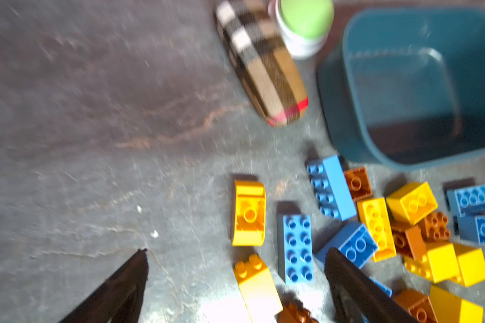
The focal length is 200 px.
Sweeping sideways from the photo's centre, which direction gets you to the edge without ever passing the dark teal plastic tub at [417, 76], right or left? left
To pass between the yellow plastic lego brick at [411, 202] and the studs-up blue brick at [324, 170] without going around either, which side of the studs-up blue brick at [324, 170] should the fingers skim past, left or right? right
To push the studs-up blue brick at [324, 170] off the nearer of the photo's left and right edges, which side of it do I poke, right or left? left
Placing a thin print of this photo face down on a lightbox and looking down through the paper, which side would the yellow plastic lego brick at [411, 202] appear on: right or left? left
